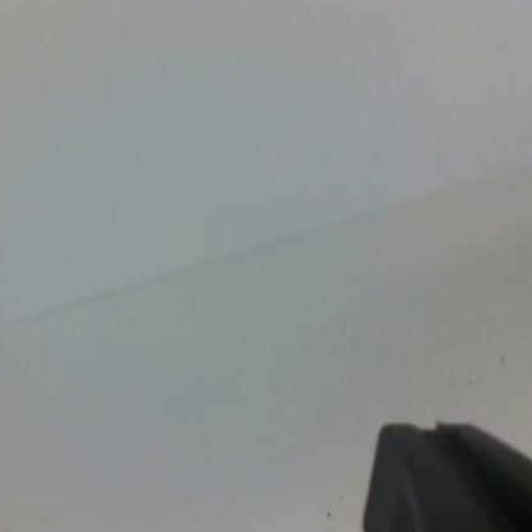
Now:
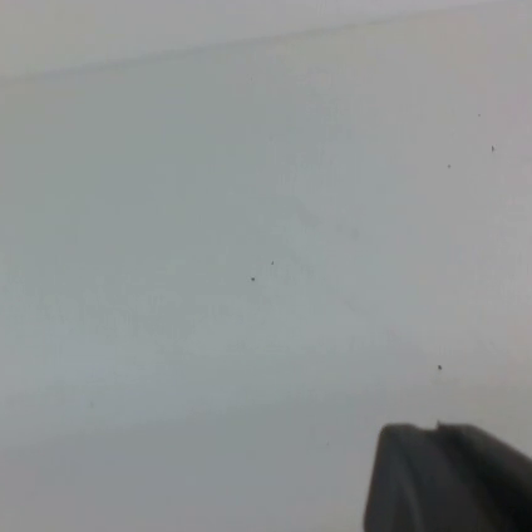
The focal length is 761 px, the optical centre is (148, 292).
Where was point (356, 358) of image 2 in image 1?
out of view
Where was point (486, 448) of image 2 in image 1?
on the gripper
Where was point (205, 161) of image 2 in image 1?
[278, 386]
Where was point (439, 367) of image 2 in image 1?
out of view
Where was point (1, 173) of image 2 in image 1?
[110, 408]
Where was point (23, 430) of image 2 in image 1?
out of view
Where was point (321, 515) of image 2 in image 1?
out of view
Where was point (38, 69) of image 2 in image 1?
[113, 285]
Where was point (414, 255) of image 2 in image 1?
hidden
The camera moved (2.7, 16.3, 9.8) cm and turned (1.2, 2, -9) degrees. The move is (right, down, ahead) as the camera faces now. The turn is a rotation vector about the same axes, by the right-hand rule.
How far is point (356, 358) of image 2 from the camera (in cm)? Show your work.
In image 1: out of view, so can't triangulate
Estimated depth ≈ 30.3 cm
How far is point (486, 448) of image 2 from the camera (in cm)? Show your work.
In image 1: it moves with the camera, so can't triangulate
Estimated depth ≈ 10.4 cm
